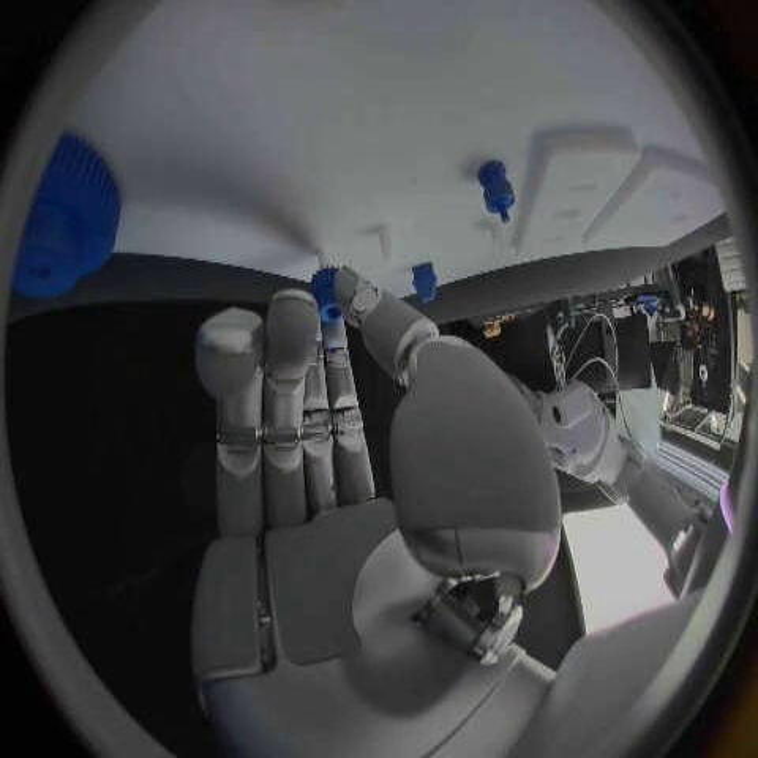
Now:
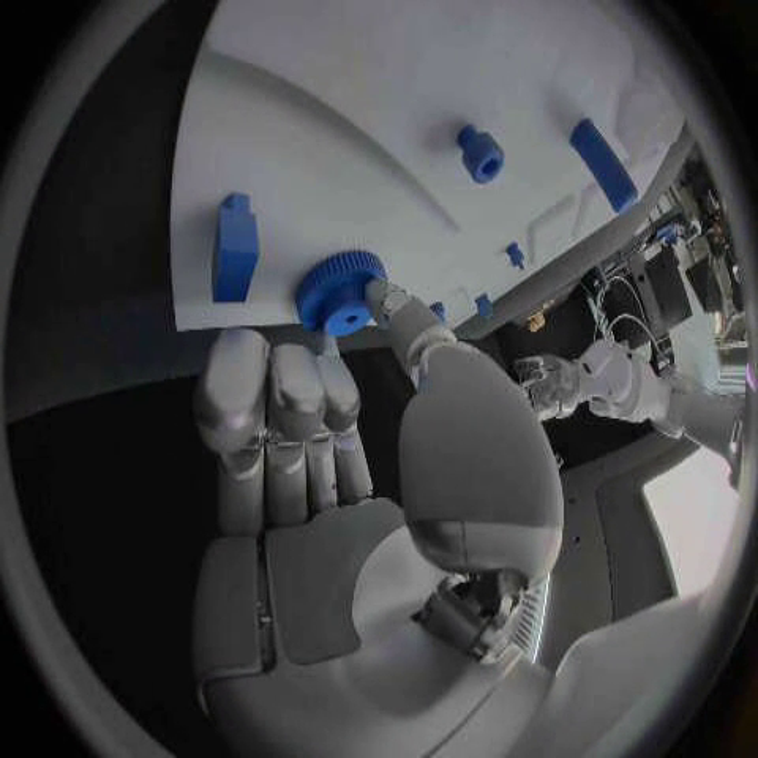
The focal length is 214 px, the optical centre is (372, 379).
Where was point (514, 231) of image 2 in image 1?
[505, 118]
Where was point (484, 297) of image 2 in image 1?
[425, 267]
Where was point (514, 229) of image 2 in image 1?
[506, 112]
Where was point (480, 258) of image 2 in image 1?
[416, 161]
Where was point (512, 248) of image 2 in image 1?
[493, 172]
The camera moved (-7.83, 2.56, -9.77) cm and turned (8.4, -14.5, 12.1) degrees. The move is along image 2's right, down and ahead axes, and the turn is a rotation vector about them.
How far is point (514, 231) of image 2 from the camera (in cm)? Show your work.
Match in image 1: (505, 118)
Lens distortion: too large to triangulate
Depth by eye: about 14.1 cm
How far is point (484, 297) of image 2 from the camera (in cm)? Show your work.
Match in image 1: (425, 267)
Lens distortion: too large to triangulate
Depth by eye: about 26.1 cm
